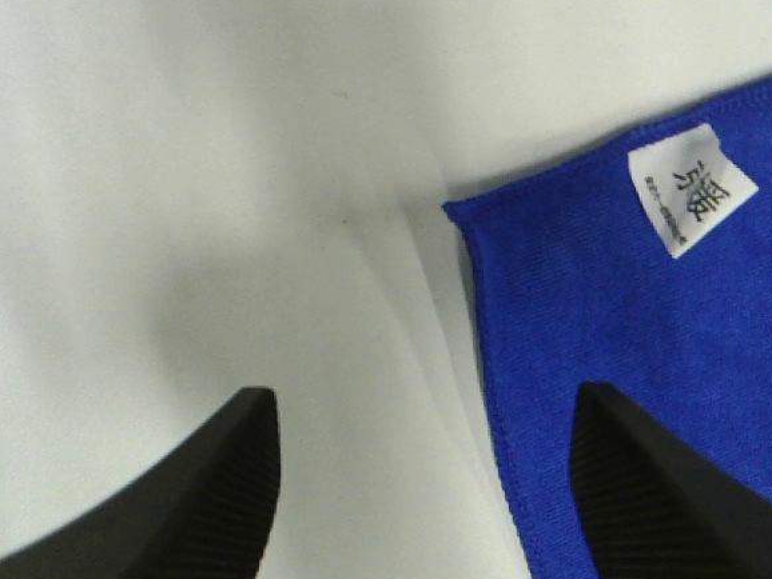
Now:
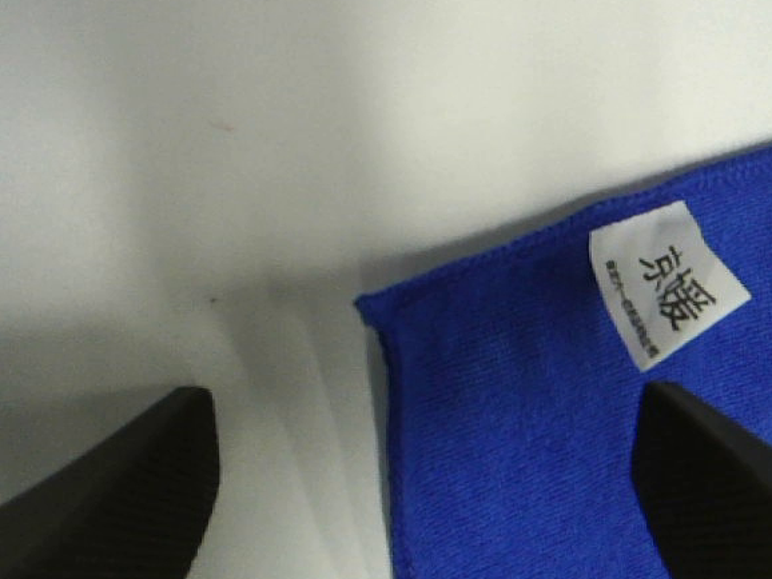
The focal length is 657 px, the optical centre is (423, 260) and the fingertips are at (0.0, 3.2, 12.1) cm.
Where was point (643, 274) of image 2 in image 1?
[676, 185]
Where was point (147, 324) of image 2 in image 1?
[298, 243]
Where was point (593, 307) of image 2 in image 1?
[637, 216]
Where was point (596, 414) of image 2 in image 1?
[649, 307]
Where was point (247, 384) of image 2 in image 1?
[373, 284]
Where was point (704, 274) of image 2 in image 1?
[719, 174]
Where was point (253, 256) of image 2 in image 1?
[370, 187]
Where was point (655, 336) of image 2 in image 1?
[683, 229]
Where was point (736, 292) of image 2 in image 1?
[745, 186]
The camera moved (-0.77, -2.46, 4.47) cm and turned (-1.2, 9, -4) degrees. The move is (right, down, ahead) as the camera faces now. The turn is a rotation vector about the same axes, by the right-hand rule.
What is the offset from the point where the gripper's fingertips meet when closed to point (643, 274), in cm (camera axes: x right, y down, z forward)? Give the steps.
Match in image 1: (676, 185)
Lens distortion: small
Without the rotation = (676, 185) rotated by (1.2, -9, 4) degrees = (569, 188)
Disparity in y = 188 − 274 = -86 px
Pixels from centre = 188 − 260 = -72 px
Depth = (focal length × move down − pixels from centre × move ahead) / disparity = (657 × (-2.46) − (-72) × 4.47) / (-86) = (-1616.22 − (-321.84)) / (-86) = -1294.38 / (-86) = 15.1 cm
Right of the camera = (x − centre x) × depth / focal length = (643 − 423) × 15.1 / 657 = 5.1 cm
Down from the camera = (y − centre y) × depth / focal length = (274 − 260) × 15.1 / 657 = 0.3 cm
From the fingertips = (right, down, depth) − fingertips = (5.1, 0.3, 15.1) − (0.0, 3.2, 12.1) = (5.1, -2.9, 3.0) cm
Would the fingertips close on that exact spot? no
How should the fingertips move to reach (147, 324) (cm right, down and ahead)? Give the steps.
Match in image 1: (298, 243)
Lens distortion: small
Without the rotation = (298, 243) rotated by (1.2, -9, 4) degrees = (189, 215)
Disparity in y = 215 − 324 = -109 px
Pixels from centre = 215 − 260 = -45 px
Depth = (focal length × move down − pixels from centre × move ahead) / disparity = (657 × (-2.46) − (-45) × 4.47) / (-109) = (-1616.22 − (-201.15)) / (-109) = -1415.07 / (-109) = 13.0 cm
Right of the camera = (x − centre x) × depth / focal length = (147 − 423) × 13.0 / 657 = -5.5 cm
Down from the camera = (y − centre y) × depth / focal length = (324 − 260) × 13.0 / 657 = 1.3 cm
From the fingertips = (right, down, depth) − fingertips = (-5.5, 1.3, 13.0) − (0.0, 3.2, 12.1) = (-5.5, -1.9, 0.9) cm
Would the fingertips close on that exact spot? no
